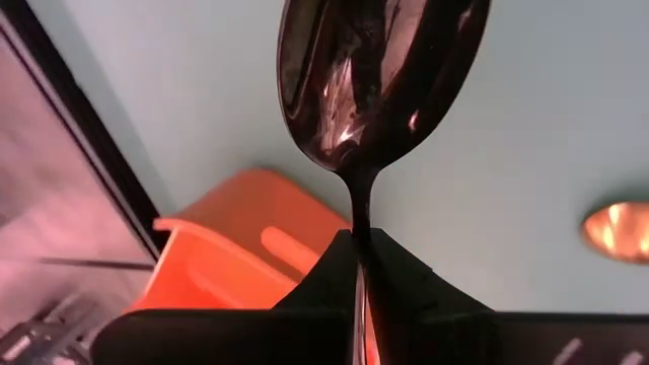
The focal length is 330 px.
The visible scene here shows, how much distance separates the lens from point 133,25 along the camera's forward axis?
0.611 feet

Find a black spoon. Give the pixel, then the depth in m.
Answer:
(377, 71), 0.082 m

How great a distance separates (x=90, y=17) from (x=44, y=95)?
0.065 meters

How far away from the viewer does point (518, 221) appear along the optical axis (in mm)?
185

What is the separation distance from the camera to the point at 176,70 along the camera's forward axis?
0.638 ft

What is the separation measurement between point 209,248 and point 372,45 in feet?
0.787

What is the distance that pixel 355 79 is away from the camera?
0.084m

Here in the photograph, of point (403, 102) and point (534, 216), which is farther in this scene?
point (534, 216)

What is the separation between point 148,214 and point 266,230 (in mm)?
153

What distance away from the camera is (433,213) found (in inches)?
7.81

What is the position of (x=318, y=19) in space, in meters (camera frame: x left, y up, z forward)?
(0.002, 0.040, 0.079)

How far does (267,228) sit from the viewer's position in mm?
168

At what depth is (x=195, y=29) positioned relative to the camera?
17.7 cm

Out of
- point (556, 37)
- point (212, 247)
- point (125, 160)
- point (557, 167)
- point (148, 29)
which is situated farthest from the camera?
point (212, 247)

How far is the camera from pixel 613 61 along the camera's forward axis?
0.133 metres

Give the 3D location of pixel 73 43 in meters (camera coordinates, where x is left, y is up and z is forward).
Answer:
(0.159, 0.089, 0.203)

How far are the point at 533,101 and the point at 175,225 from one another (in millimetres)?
175

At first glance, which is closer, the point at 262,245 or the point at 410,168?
the point at 262,245
